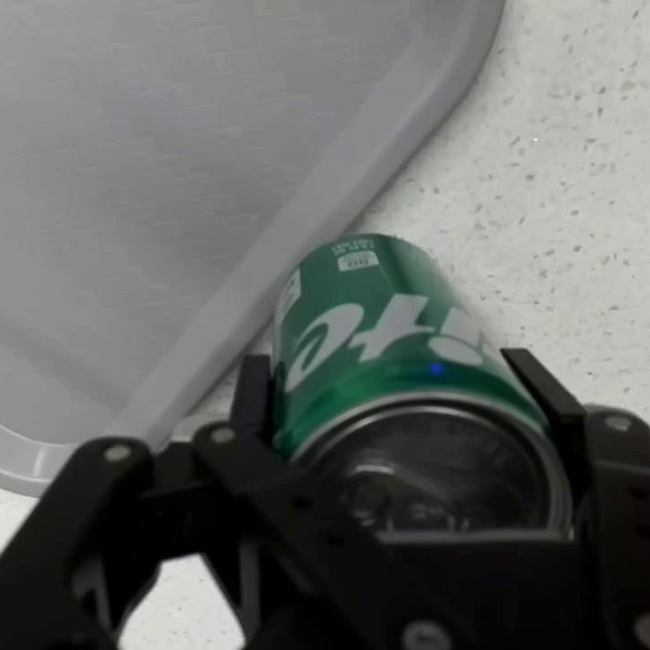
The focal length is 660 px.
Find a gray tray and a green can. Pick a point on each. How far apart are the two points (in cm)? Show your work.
Gray tray: at (10, 188), depth ≈ 25.1 cm
Green can: at (407, 416), depth ≈ 12.6 cm
Gap across the image ≈ 14.1 cm
Depth gap = 25.1 - 12.6 = 12.5 cm
Distance = sqrt(gap across the image^2 + depth gap^2) = sqrt(14.1^2 + 12.5^2) = 18.8 cm
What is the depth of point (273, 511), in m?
0.091
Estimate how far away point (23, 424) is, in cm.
30.5
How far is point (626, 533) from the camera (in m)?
0.085
